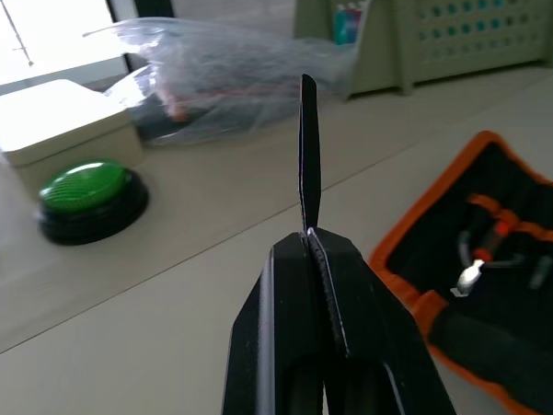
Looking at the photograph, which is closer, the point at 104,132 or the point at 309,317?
the point at 309,317

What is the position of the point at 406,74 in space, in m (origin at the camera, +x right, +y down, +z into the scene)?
(0.134, -0.137, 0.373)

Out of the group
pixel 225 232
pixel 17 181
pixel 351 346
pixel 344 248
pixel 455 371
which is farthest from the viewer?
pixel 17 181

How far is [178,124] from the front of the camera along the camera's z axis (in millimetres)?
346

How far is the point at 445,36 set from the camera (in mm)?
360

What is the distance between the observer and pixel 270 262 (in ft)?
0.245

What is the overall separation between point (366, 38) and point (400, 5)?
4.3 centimetres

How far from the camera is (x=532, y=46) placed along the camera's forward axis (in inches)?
15.20

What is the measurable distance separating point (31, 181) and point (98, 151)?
56 mm

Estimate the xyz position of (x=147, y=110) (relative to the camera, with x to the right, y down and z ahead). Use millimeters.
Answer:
(-125, -93, 348)

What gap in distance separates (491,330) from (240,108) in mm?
266

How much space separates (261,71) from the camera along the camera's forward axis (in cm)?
34.1

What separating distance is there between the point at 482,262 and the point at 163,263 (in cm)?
18.2

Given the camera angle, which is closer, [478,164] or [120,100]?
[478,164]

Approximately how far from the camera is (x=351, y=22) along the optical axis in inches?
18.29

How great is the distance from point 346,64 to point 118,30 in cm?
23.9

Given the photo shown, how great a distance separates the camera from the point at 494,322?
15.8 cm

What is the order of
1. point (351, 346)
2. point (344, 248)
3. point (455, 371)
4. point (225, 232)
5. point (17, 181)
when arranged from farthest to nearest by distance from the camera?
1. point (17, 181)
2. point (225, 232)
3. point (455, 371)
4. point (344, 248)
5. point (351, 346)

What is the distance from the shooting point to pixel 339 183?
0.265 metres

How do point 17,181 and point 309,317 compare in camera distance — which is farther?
point 17,181

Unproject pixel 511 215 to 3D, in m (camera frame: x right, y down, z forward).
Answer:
(0.138, 0.005, 0.212)

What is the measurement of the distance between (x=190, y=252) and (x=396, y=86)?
0.984ft

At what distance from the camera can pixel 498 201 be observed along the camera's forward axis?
0.724 feet
